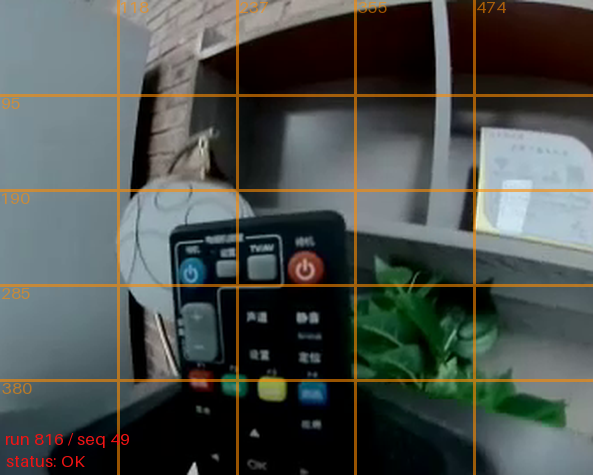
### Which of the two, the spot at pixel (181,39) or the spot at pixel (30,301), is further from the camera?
the spot at pixel (181,39)

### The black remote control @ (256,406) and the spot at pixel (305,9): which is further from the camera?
the spot at pixel (305,9)

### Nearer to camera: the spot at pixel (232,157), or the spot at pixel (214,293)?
the spot at pixel (214,293)

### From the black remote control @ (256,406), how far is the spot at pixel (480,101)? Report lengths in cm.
~39.1 cm

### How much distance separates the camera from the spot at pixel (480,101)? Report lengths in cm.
~28.3 cm

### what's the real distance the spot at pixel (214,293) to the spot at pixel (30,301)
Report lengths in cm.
~63.2 cm

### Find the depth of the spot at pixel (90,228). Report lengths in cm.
~50.6 cm

